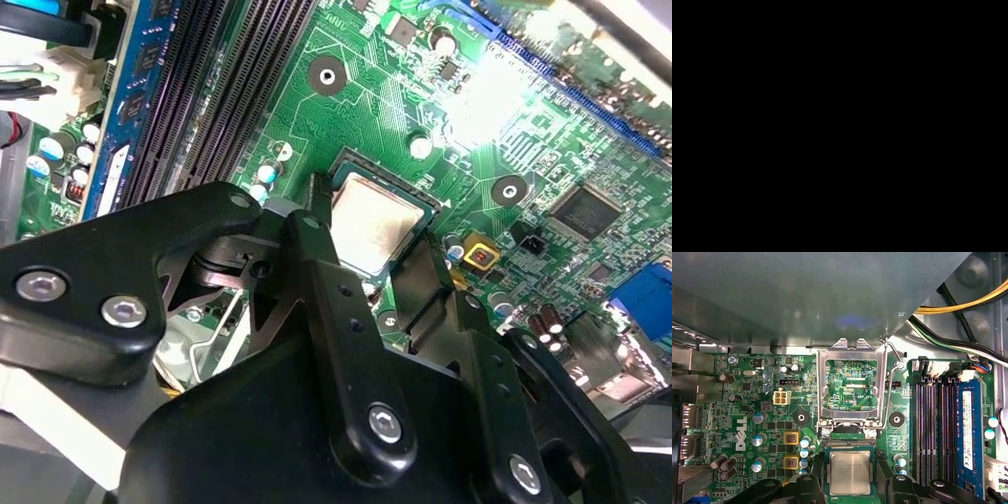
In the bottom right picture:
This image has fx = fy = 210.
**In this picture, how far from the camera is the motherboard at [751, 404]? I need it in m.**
Maybe 0.163 metres.

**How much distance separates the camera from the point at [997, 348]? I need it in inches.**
That's 7.0 inches.

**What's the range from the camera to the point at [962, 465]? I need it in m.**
Its depth is about 0.150 metres.

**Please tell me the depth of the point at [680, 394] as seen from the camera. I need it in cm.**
The point at [680, 394] sits about 10.7 centimetres away.

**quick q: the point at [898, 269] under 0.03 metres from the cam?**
No

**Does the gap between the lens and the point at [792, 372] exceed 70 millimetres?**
Yes

